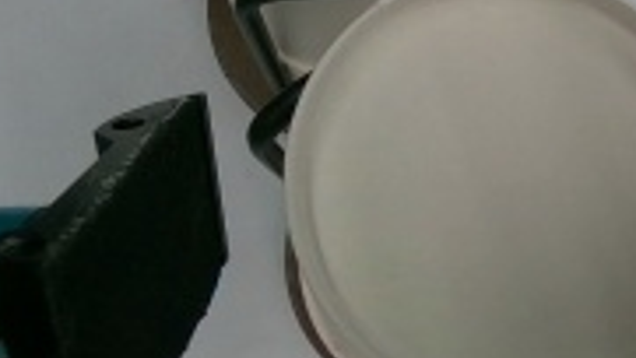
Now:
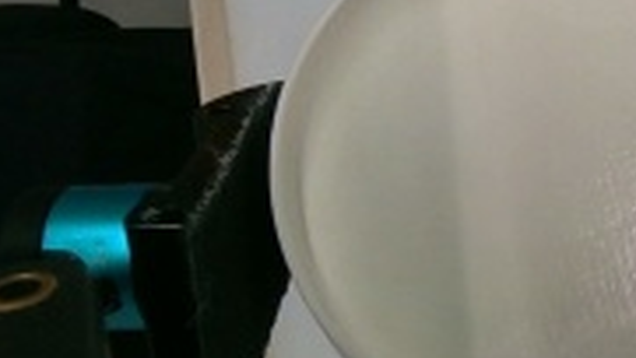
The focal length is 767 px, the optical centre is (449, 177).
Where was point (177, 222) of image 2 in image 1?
on the gripper
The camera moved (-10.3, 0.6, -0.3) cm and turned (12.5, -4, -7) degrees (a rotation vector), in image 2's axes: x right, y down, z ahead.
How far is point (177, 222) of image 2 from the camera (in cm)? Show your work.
Same point in image 1: it moves with the camera, so can't triangulate
Depth ~ 7.8 cm
